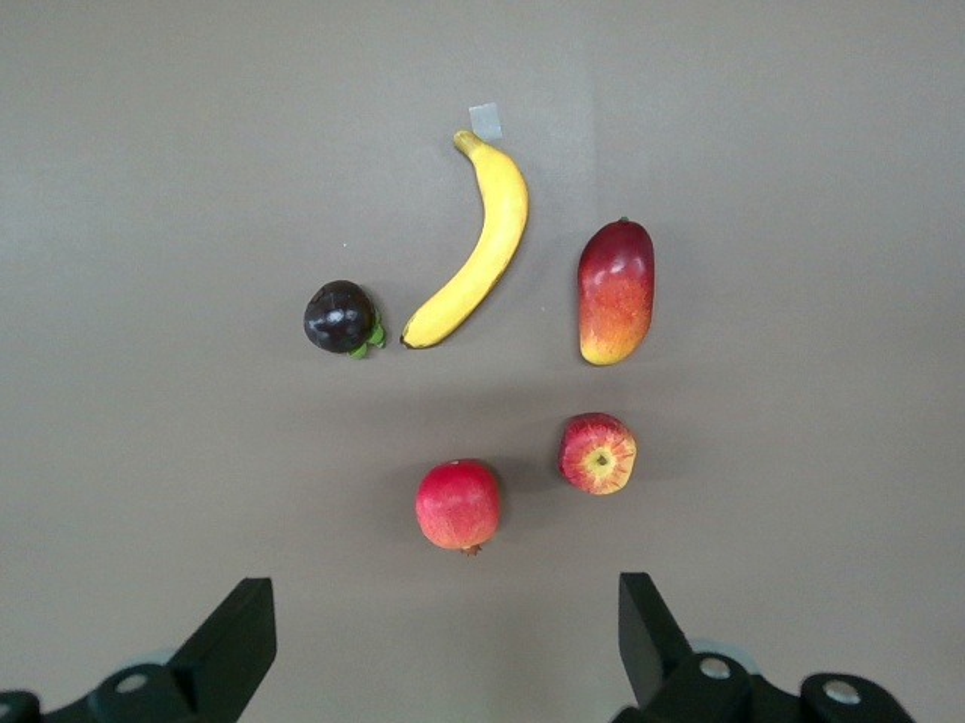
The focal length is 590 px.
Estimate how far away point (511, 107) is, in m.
0.495
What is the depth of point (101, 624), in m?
0.609
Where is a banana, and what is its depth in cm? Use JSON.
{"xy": [504, 192], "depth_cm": 48.0}
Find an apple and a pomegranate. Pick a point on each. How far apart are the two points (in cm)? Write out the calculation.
Apple: at (597, 448), depth ≈ 48.8 cm
Pomegranate: at (457, 497), depth ≈ 49.8 cm
Gap in the image plane ≈ 12.5 cm
Depth gap = 49.8 - 48.8 = 1.0 cm
Straight-line distance = sqrt(gap in the image plane^2 + depth gap^2) = sqrt(12.5^2 + 1.0^2) = 12.5 cm
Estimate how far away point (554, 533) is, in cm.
56.9
